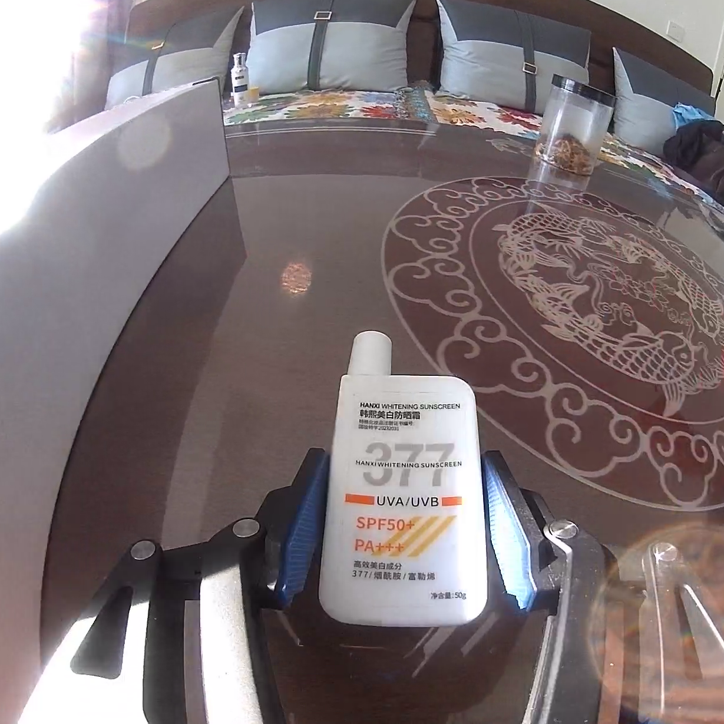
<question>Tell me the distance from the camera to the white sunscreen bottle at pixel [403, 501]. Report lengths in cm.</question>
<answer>10.0</answer>
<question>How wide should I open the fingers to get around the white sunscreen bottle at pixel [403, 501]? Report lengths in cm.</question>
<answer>4.8</answer>
